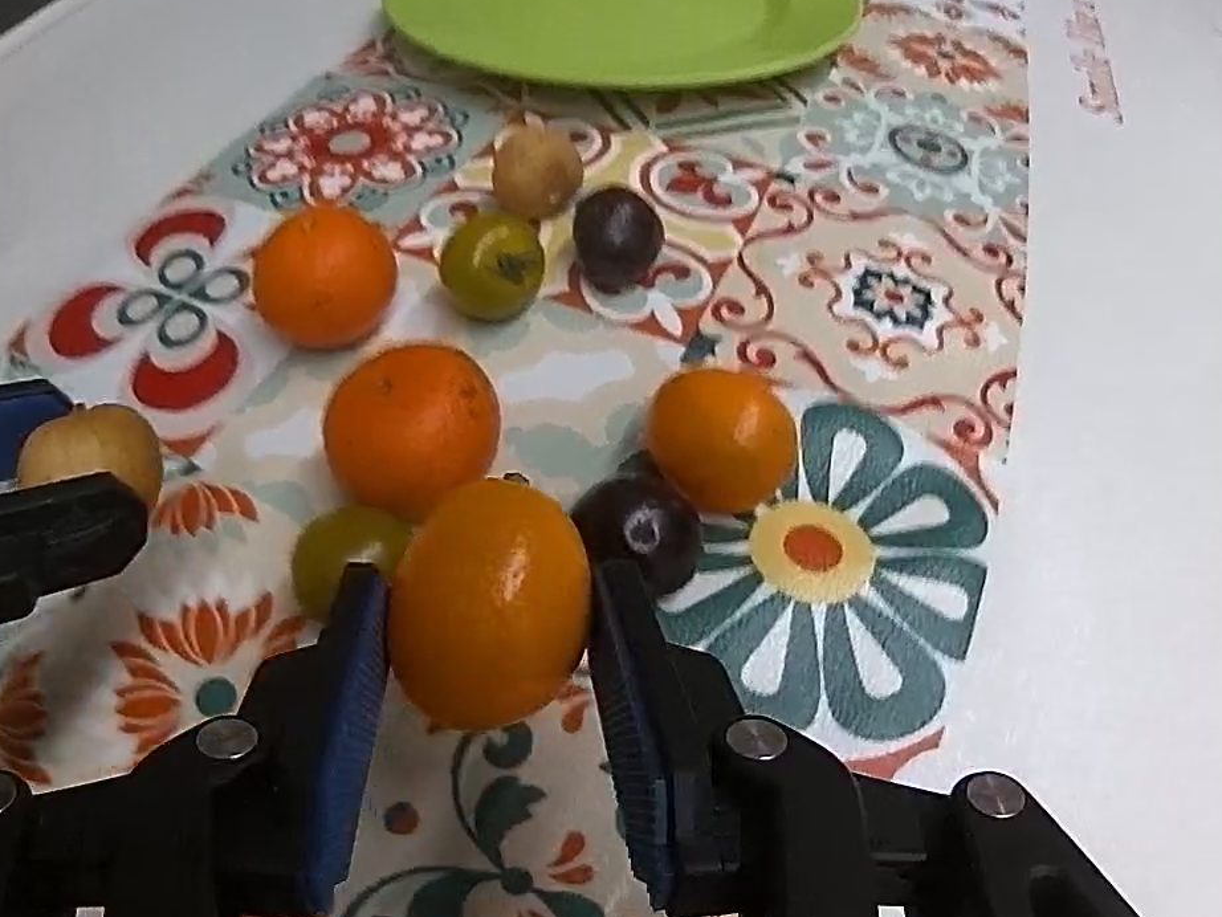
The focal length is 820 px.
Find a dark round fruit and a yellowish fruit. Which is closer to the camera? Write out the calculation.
Dark round fruit: at (635, 518), depth ≈ 15.6 cm
Yellowish fruit: at (90, 441), depth ≈ 12.5 cm
Depths: 12.5 < 15.6
Closer: yellowish fruit
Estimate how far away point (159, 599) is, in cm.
17.7
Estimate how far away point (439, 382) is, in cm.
17.2
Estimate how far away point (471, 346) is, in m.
0.222
